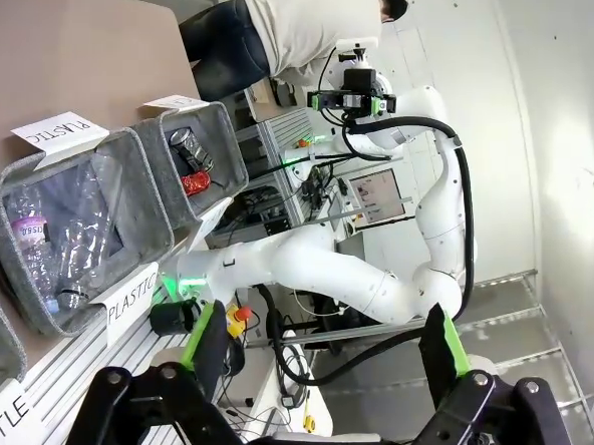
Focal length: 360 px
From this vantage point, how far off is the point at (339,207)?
around 271cm
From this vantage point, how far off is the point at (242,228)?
around 234cm
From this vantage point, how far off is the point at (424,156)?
around 338cm
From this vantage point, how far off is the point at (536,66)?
around 228cm
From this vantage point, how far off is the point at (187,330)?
around 83cm
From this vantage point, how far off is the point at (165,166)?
around 63cm
